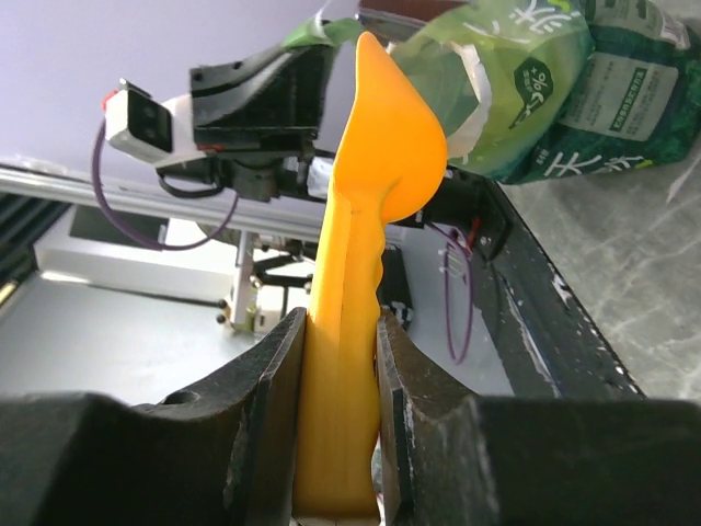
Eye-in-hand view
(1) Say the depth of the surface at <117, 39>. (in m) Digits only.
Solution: 0.702
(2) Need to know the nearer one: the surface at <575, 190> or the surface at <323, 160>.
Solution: surface at <575, 190>
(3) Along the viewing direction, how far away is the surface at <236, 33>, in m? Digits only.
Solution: 0.701
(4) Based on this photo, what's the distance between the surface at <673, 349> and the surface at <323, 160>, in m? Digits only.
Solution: 0.494
